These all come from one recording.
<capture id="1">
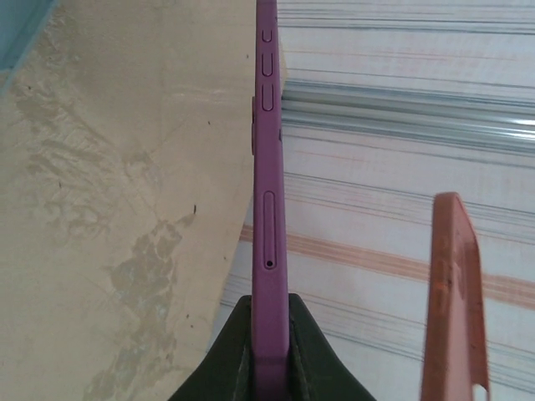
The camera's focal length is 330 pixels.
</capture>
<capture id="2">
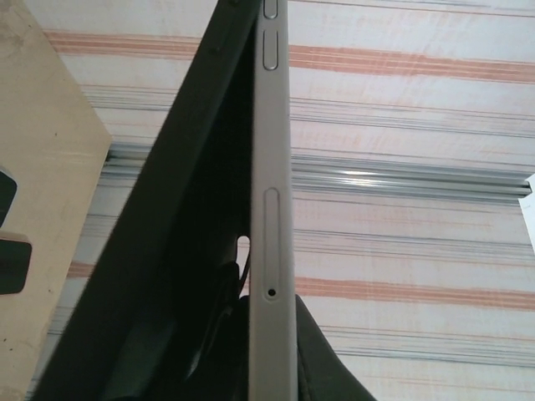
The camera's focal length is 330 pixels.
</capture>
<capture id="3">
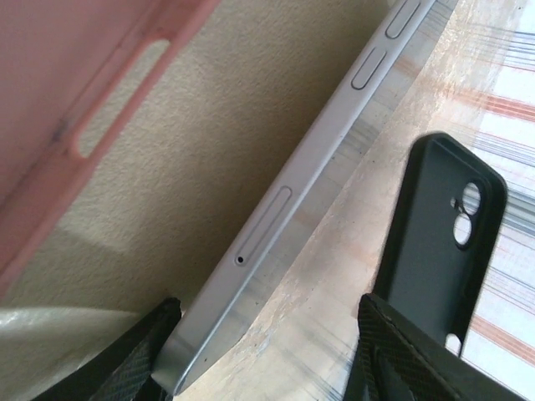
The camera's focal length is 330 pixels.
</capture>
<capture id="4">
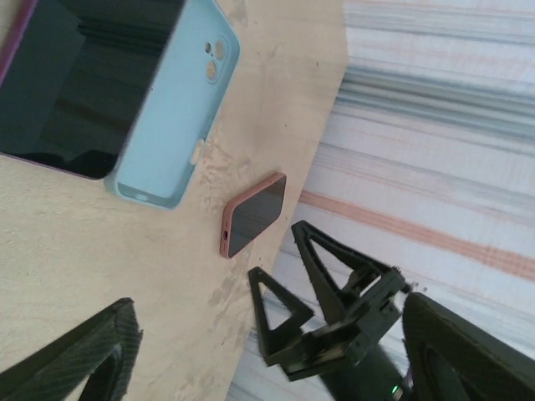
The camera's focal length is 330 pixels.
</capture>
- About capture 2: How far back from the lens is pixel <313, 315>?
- 24.7 in
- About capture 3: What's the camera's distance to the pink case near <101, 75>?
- 2.0 in
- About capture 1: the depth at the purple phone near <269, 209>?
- 3.2 in
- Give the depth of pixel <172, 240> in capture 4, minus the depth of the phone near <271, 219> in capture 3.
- 8.2 in
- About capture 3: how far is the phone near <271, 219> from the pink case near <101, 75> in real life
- 1.8 in
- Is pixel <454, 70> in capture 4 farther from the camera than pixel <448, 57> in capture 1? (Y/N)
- Y
